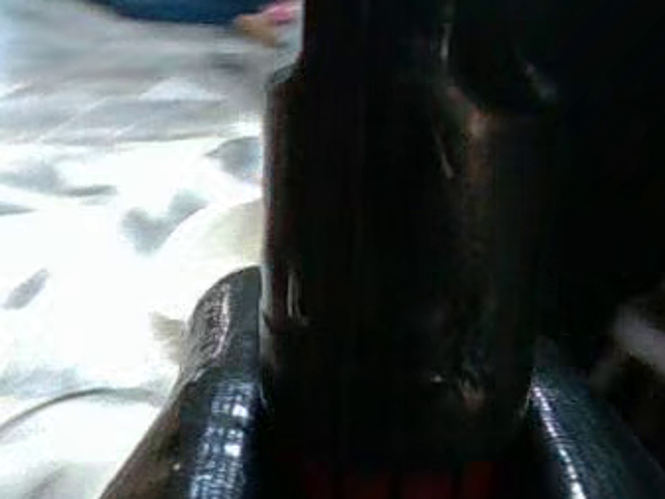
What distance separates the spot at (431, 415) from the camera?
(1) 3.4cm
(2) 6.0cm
2

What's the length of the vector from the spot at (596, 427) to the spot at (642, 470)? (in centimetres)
0.5cm.

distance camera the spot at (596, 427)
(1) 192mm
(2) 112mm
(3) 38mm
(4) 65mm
4

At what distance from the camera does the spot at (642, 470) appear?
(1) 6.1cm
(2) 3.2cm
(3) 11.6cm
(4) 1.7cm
1

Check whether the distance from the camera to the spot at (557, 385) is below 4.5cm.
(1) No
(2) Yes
1

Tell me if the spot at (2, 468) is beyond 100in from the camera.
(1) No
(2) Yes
1

